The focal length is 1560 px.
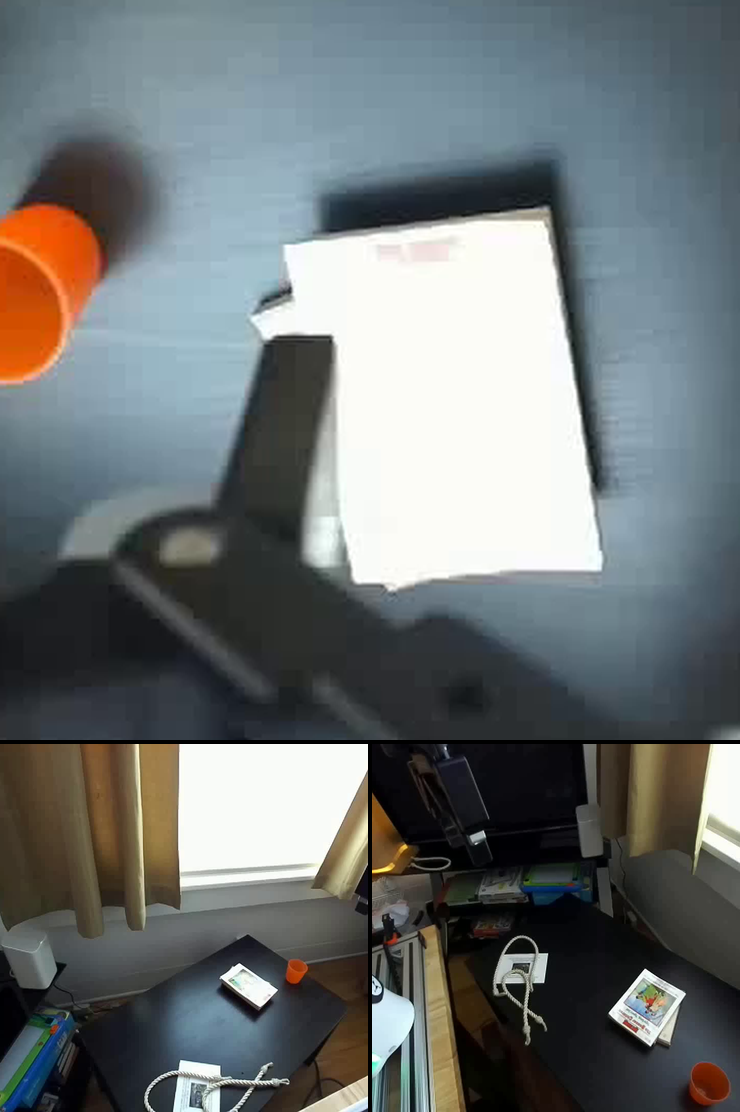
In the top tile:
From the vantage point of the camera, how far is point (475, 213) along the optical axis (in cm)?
80.6

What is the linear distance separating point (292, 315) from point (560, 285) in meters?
0.144

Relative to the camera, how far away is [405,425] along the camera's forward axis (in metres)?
0.841

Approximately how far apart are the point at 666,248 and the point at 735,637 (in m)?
0.234

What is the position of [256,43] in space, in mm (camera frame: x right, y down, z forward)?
(-57, -165, 780)

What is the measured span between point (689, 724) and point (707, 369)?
22.2cm

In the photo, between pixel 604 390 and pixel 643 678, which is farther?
pixel 643 678

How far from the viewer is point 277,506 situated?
127 mm

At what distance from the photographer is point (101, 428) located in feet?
2.912

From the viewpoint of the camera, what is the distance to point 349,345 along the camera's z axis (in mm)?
825

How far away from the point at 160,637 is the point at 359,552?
2.530 feet

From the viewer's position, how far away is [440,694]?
9.3 cm

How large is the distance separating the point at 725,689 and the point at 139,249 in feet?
1.348

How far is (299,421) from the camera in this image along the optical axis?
0.452 feet

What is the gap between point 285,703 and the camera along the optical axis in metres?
0.095

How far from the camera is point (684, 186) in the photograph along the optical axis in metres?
0.775

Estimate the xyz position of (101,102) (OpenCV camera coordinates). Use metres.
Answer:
(-0.138, -0.139, 0.807)

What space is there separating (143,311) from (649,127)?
29.0cm

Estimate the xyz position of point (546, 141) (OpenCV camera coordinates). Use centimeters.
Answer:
(9.0, -11.6, 77.7)
